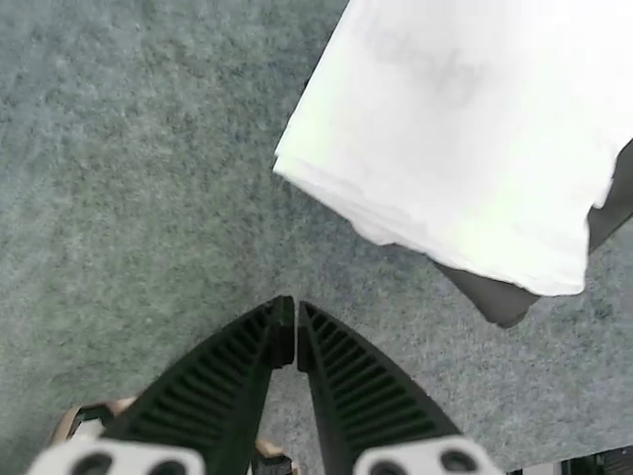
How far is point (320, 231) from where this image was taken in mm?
255

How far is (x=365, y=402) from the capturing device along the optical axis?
91 millimetres

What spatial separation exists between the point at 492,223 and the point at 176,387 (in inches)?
5.86

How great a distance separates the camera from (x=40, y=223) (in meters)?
0.23

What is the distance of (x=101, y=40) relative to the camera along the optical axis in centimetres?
22.2

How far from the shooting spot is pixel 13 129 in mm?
222

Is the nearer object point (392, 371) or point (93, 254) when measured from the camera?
point (392, 371)

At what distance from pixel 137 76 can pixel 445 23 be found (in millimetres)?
151

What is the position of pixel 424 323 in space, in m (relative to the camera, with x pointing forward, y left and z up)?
(0.276, -0.061, -0.053)

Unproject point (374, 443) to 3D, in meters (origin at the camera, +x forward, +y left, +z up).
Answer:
(0.080, -0.009, -0.037)

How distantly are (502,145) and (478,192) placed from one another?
0.077ft

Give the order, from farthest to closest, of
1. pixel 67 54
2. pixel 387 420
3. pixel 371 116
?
pixel 67 54, pixel 371 116, pixel 387 420

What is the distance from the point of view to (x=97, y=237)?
0.774ft

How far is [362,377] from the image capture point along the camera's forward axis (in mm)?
99

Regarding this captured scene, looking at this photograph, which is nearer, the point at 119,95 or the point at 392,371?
the point at 392,371

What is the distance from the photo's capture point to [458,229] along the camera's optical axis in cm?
19.2

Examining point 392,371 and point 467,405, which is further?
point 467,405

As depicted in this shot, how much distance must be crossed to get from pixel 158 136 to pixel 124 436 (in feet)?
0.61

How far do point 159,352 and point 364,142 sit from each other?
16.3 centimetres

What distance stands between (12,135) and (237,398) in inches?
8.19

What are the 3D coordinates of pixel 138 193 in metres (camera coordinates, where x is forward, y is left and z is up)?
(0.236, 0.099, 0.023)

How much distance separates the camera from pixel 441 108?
7.65 inches

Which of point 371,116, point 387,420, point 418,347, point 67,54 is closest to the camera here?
point 387,420
